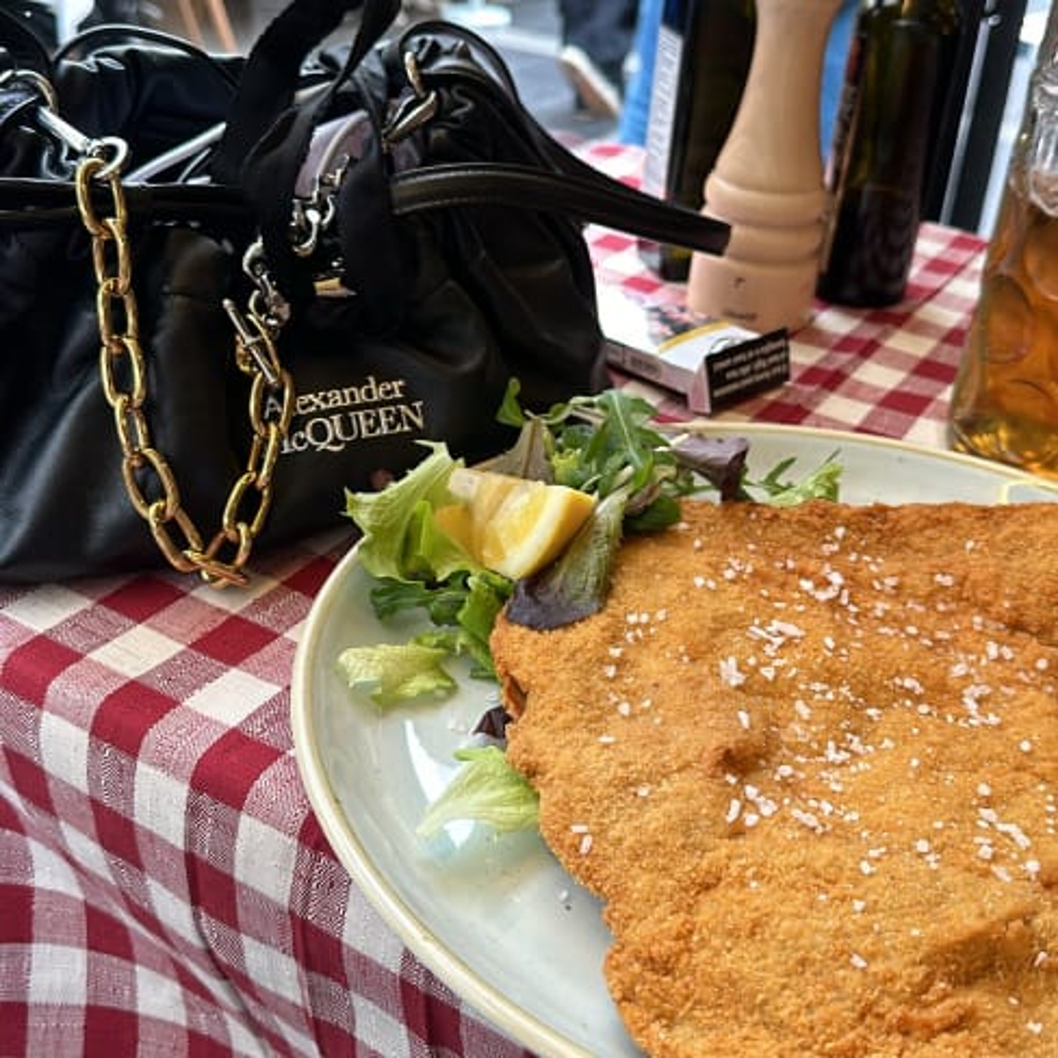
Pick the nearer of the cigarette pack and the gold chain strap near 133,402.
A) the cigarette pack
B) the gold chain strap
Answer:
B
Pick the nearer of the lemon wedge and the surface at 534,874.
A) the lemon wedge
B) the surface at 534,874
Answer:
B
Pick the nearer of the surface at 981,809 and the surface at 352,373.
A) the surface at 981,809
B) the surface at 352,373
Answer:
A
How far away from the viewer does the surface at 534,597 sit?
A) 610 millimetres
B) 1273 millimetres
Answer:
A
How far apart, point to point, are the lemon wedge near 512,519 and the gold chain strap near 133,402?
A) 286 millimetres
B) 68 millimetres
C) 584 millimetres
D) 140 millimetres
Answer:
D
